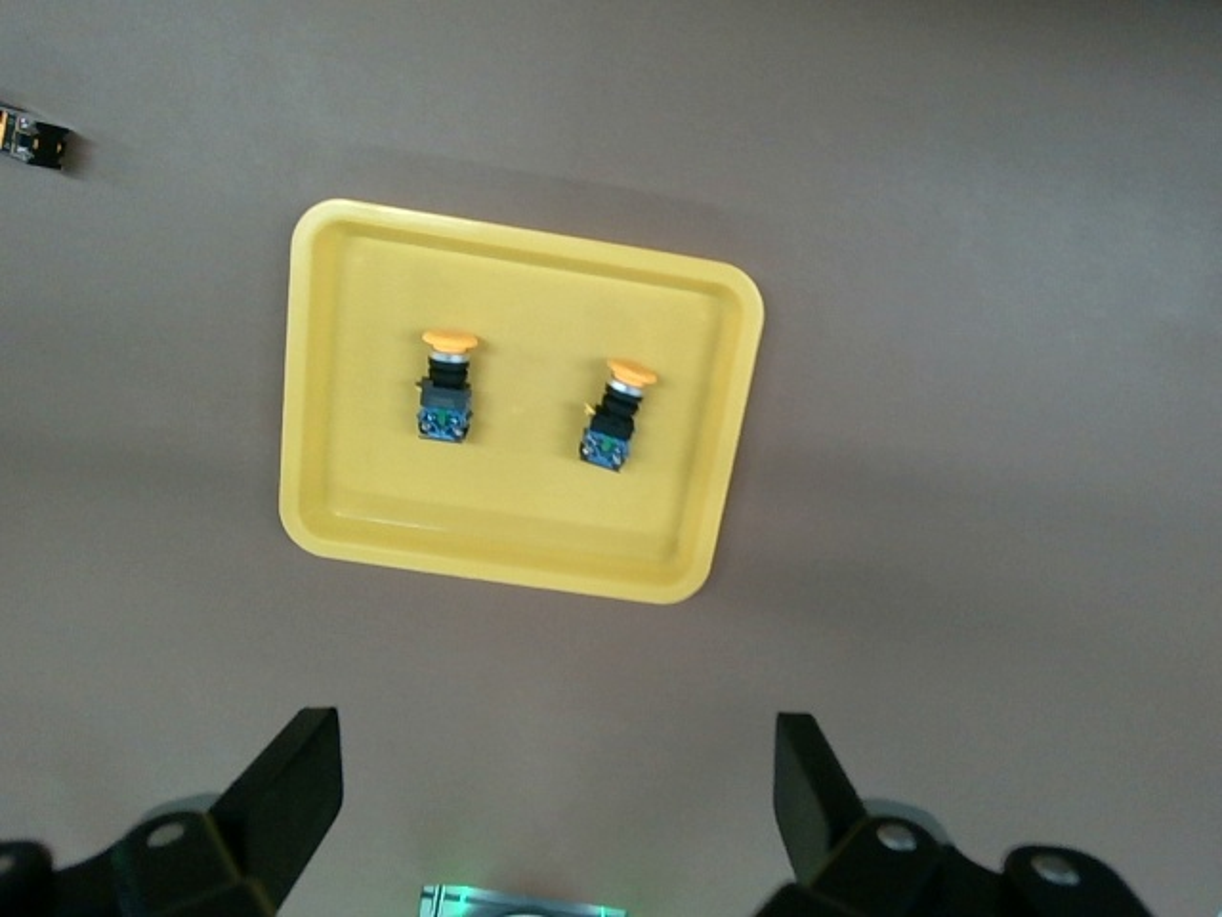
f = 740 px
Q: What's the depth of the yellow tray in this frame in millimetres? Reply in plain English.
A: It's roughly 591 millimetres from the lens.
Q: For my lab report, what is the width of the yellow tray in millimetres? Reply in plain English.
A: About 333 millimetres, judging by the image.
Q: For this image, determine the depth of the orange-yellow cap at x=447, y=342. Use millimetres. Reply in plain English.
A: It's roughly 533 millimetres from the lens.
